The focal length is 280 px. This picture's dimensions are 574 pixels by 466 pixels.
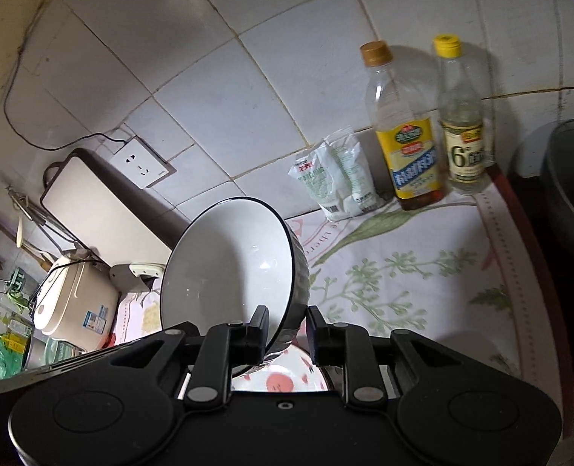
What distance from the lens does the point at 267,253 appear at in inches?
7.14

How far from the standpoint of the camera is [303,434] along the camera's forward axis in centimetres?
4.5

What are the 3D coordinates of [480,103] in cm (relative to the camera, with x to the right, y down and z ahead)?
(25.0, -17.2, 27.2)

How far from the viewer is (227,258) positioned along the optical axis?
0.192 metres

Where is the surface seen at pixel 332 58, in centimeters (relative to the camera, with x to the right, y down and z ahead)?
(5.6, -21.7, 29.7)

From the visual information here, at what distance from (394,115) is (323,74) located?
4.06 inches

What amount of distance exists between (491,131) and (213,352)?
0.479 metres

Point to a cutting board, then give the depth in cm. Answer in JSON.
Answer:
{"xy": [100, 211], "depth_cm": 50.1}

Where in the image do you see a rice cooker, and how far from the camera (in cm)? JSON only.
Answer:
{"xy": [74, 301], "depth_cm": 55.8}

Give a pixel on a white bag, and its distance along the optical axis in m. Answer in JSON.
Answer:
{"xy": [338, 184], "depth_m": 0.415}

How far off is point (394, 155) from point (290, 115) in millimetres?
153

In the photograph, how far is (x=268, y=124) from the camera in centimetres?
38.7

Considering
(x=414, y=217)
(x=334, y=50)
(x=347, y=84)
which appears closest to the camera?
(x=334, y=50)

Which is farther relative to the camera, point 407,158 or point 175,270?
point 407,158

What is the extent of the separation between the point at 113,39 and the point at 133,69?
59mm

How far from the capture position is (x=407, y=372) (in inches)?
2.68

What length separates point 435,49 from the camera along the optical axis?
0.860ft

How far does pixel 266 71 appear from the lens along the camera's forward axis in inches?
12.53

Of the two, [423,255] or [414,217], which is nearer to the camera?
[423,255]

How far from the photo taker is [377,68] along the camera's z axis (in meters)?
0.268
